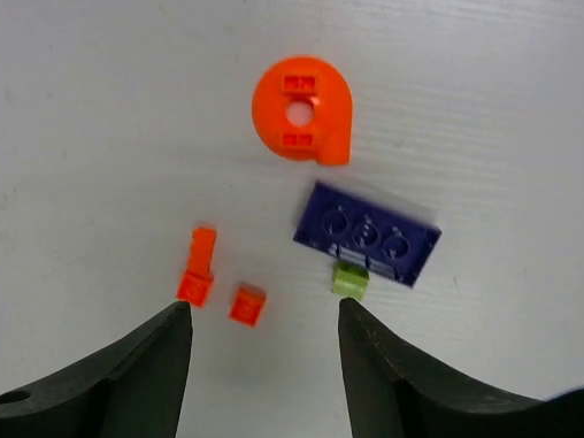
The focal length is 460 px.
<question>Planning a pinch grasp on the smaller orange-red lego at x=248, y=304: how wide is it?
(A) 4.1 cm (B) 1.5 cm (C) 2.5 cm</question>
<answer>(B) 1.5 cm</answer>
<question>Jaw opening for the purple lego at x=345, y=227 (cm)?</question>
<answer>2.9 cm</answer>
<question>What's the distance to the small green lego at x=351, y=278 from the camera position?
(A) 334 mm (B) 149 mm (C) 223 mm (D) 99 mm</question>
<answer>(C) 223 mm</answer>
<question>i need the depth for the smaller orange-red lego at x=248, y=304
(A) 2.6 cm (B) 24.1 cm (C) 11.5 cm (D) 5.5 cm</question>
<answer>(B) 24.1 cm</answer>
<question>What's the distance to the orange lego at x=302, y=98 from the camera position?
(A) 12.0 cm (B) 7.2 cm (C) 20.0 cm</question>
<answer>(C) 20.0 cm</answer>
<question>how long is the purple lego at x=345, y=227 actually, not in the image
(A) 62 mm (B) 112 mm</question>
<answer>(A) 62 mm</answer>
